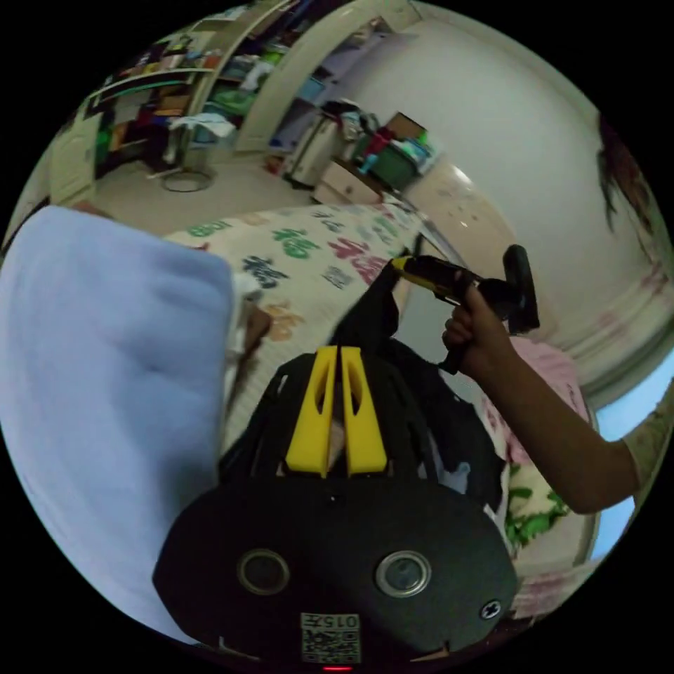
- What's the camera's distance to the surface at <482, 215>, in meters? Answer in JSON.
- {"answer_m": 1.330}
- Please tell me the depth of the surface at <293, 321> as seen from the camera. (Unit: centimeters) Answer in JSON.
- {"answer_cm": 33.3}
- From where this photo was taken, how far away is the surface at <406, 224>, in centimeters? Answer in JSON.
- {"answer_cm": 118.2}
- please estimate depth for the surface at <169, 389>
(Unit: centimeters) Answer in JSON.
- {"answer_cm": 9.1}
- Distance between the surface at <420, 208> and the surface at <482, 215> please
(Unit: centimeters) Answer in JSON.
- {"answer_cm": 61.9}
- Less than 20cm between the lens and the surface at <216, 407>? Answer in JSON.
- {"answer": true}
